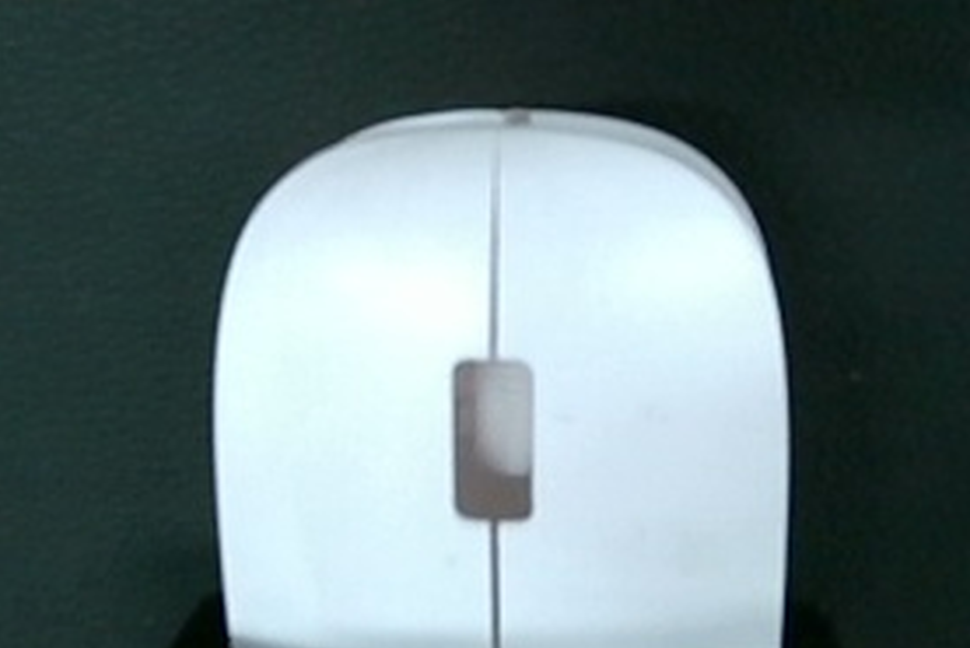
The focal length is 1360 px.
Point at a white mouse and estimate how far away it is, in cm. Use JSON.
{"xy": [502, 376], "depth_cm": 12.3}
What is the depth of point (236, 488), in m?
0.126
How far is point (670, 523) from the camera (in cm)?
12.6
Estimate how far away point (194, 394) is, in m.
0.157
